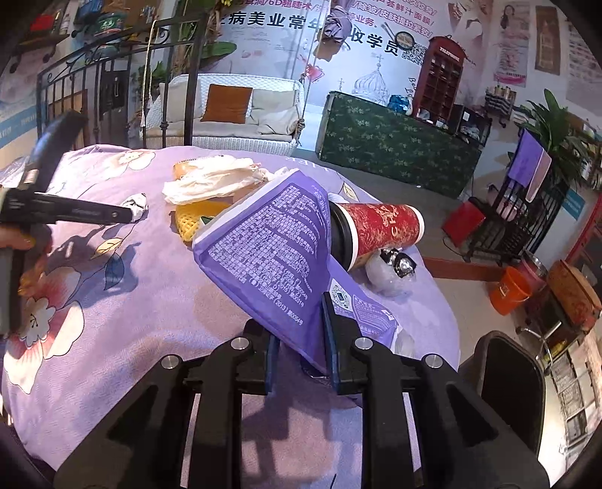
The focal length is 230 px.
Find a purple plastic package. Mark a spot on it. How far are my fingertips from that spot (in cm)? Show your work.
Where the fingertips would meet: at (304, 307), depth ~ 12.9 cm
Purple plastic package: at (264, 250), depth ~ 9.6 cm
Ahead = object depth - fingertip depth = 9.6 - 12.9 = -3.3 cm
Right of the fingertips ~ -1.7 cm
Down from the fingertips ~ -3.4 cm
Total distance = sqrt(ahead**2 + right**2 + down**2) = sqrt((-3.3)**2 + (-1.7)**2 + (-3.4)**2) = 5.0 cm
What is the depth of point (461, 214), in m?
1.453
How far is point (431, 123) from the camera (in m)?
2.164
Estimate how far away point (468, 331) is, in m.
1.001
